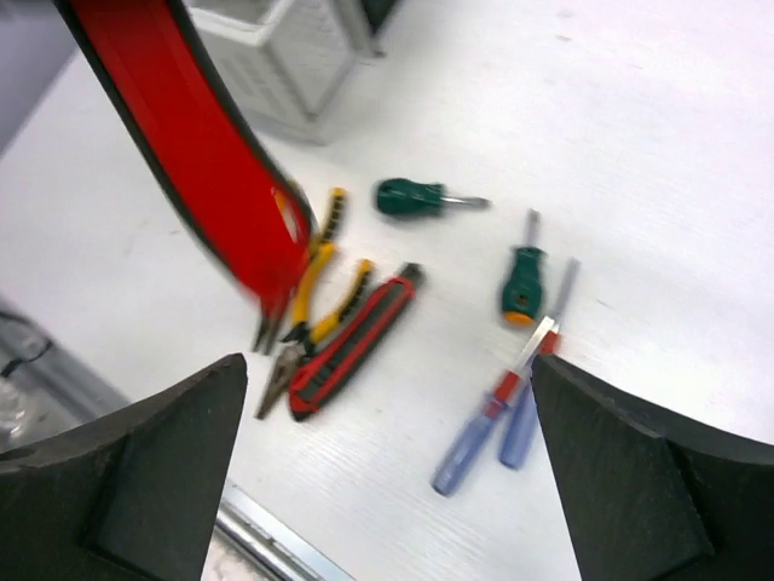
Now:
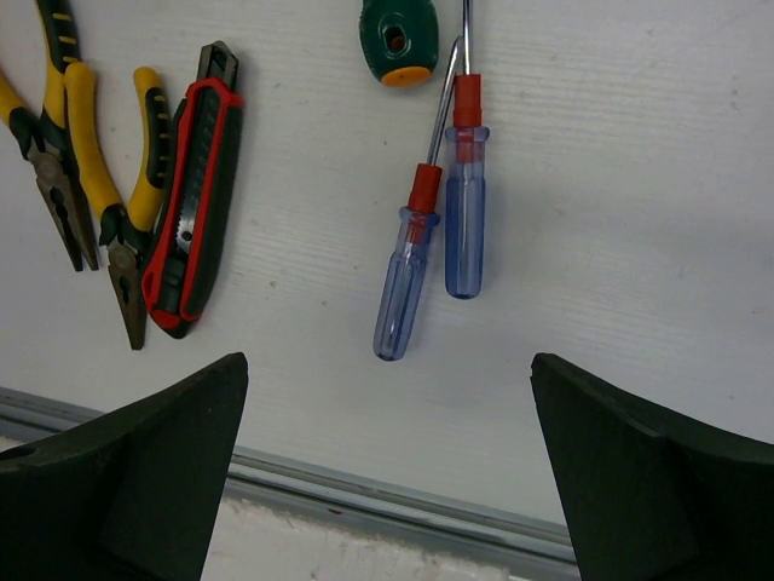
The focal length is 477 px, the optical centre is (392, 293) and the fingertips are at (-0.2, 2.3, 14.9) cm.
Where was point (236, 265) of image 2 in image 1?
[360, 390]
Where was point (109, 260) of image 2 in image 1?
[279, 352]
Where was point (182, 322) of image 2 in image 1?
[308, 410]
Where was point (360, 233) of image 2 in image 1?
[452, 399]
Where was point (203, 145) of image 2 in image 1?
[381, 310]
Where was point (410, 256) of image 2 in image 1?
[480, 424]
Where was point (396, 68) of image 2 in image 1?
[515, 311]
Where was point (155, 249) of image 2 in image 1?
[316, 357]
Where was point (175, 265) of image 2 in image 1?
[325, 371]
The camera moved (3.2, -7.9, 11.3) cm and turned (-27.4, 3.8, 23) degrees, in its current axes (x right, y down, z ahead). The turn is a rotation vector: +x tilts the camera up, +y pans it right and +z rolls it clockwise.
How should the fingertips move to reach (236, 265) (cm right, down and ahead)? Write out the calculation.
In image 1: (360, 390)
Lens distortion: small
Corrected for the turn = (360, 390) rotated by (27.4, -3.8, -23) degrees = (322, 175)
Disparity in y = 175 - 265 = -90 px
Pixels from centre = 175 - 293 = -118 px
Depth = (focal length × move down - pixels from centre × move ahead) / disparity = (477 × (-7.9) - (-118) × 11.3) / (-90) = (-3768.3 - (-1333.4)) / (-90) = -2434.9 / (-90) = 27.1 cm
Right of the camera = (x - centre x) × depth / focal length = (236 - 392) × 27.1 / 477 = -8.9 cm
Down from the camera = (y - centre y) × depth / focal length = (265 - 293) × 27.1 / 477 = -1.6 cm
Offset = (right, down, depth) - fingertips = (-8.9, -1.6, 27.1) - (-0.2, 2.3, 14.9) = (-8.7, -3.9, 12.2) cm
Would the fingertips close on that exact spot? no
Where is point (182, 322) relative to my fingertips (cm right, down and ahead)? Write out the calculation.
In image 1: (308, 410)
Lens distortion: small
Corrected for the turn = (308, 410) rotated by (27.4, -3.8, -23) degrees = (284, 214)
Disparity in y = 214 - 322 = -108 px
Pixels from centre = 214 - 293 = -79 px
Depth = (focal length × move down - pixels from centre × move ahead) / disparity = (477 × (-7.9) - (-79) × 11.3) / (-108) = (-3768.3 - (-892.7)) / (-108) = -2875.6 / (-108) = 26.6 cm
Right of the camera = (x - centre x) × depth / focal length = (182 - 392) × 26.6 / 477 = -11.7 cm
Down from the camera = (y - centre y) × depth / focal length = (322 - 293) × 26.6 / 477 = 1.6 cm
Offset = (right, down, depth) - fingertips = (-11.7, 1.6, 26.6) - (-0.2, 2.3, 14.9) = (-11.5, -0.7, 11.7) cm
Would the fingertips close on that exact spot? no
